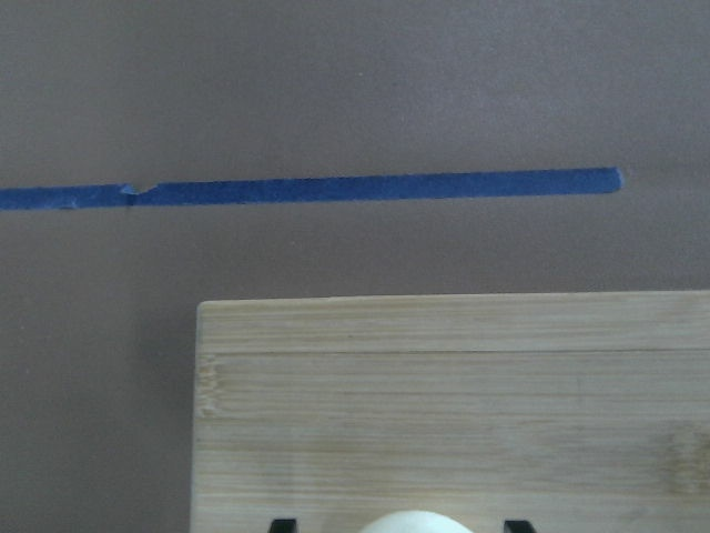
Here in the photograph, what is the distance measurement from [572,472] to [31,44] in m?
0.285

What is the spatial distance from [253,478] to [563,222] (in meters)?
0.148

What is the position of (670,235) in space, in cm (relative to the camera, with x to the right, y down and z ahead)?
(11.7, -1.1, 19.1)

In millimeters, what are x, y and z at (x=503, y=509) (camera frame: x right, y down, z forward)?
(49, 81, 170)

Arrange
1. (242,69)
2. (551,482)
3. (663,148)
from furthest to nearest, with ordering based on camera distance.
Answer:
(242,69) → (663,148) → (551,482)

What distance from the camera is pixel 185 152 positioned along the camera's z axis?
0.218m

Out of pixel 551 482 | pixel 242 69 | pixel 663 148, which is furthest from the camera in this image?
pixel 242 69

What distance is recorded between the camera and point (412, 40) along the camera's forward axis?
21.3 centimetres

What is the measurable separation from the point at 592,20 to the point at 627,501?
179 millimetres

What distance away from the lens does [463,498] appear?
0.172 meters

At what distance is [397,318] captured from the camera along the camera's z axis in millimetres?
183

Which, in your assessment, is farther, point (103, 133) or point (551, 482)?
point (103, 133)

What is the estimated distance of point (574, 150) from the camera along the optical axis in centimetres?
20.0

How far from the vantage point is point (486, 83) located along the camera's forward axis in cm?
20.7

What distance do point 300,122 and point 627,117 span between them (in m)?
0.130

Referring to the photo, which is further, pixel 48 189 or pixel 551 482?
pixel 48 189

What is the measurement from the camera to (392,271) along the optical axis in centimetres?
20.2

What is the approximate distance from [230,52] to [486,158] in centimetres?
11.8

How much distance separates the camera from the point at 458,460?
17.4cm

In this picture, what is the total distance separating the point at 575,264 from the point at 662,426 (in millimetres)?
62

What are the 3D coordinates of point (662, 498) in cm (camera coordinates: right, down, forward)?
(9.9, 7.5, 16.5)

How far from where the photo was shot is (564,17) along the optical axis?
0.207 metres

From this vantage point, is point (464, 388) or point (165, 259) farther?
point (165, 259)
